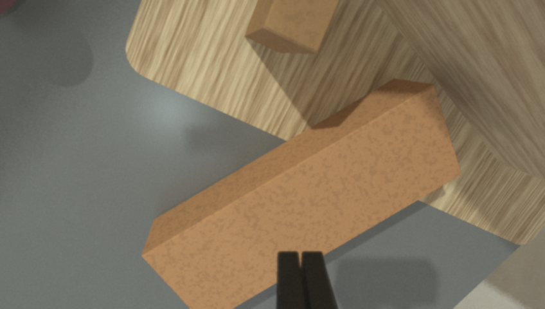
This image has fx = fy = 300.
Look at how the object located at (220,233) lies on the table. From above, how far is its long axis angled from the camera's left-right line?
29 deg
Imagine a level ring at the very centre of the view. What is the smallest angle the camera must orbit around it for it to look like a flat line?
69 deg
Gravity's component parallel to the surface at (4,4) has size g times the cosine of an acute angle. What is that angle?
0 deg
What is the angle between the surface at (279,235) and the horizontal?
0 deg
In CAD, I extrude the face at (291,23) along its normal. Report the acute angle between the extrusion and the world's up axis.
0 deg
